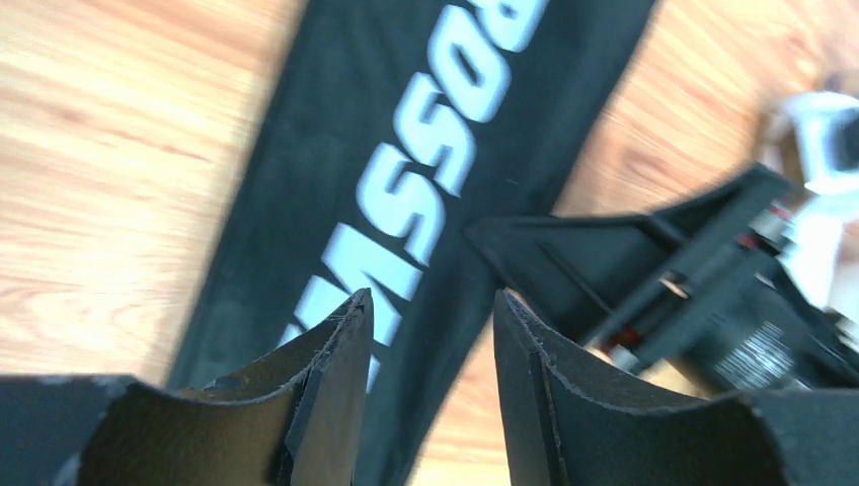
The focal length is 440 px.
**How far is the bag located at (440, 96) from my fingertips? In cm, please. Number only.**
13.9

